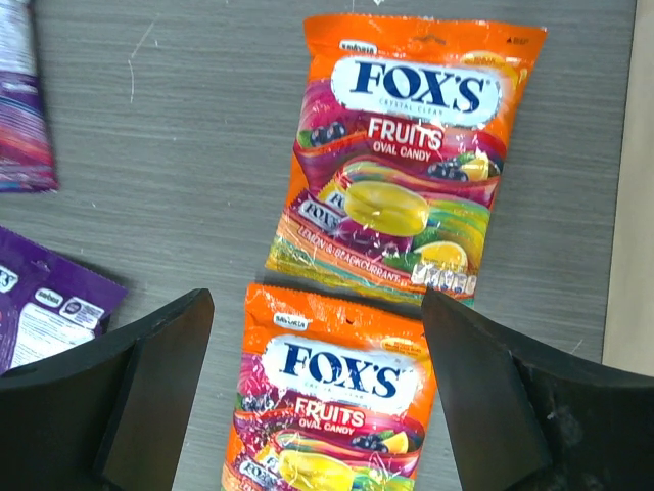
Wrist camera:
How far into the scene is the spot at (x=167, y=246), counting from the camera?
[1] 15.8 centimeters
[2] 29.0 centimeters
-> [2]
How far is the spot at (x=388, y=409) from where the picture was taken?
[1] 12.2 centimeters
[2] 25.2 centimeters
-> [2]
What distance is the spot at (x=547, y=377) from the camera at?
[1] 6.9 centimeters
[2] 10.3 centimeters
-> [1]
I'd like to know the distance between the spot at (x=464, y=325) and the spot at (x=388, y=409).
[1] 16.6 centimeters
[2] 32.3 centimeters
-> [1]
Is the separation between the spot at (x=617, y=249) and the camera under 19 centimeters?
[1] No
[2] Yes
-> [1]
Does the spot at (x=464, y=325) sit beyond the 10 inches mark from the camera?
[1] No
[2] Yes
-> [1]
